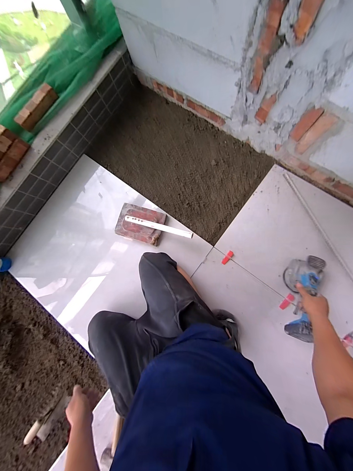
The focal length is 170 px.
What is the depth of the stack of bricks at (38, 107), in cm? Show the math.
Opposite edges: (52, 88), (21, 126)
True size ≈ 22.7 cm
Size in pixels = √((52 - 21)² + (126 - 88)²) = 49 px
Depth = focal length × true size / size in pixels = 170 × 22.7 / 49 = 78.8 cm
